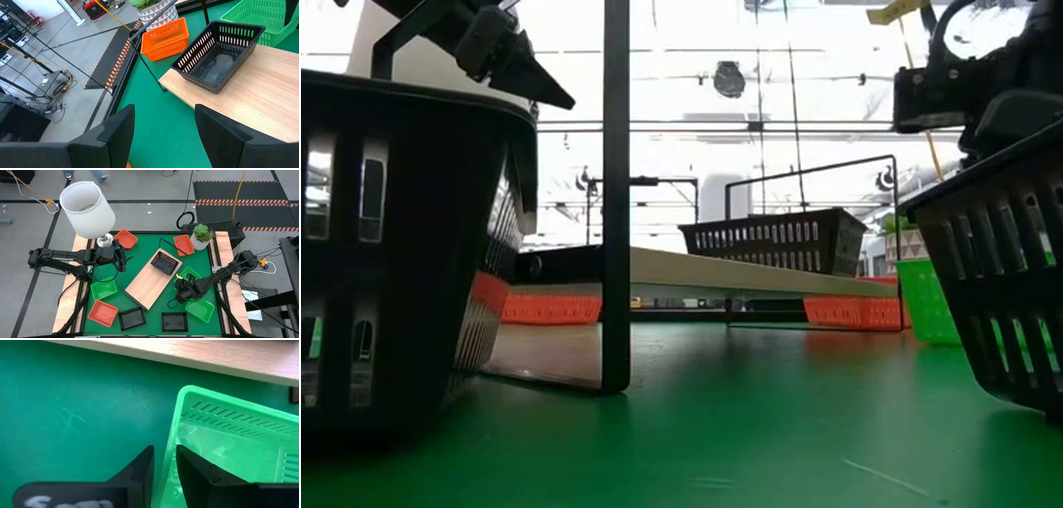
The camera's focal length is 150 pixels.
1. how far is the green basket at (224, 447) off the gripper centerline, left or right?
Right by 64 mm.
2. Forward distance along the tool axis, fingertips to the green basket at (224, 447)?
Approximately 39 mm.
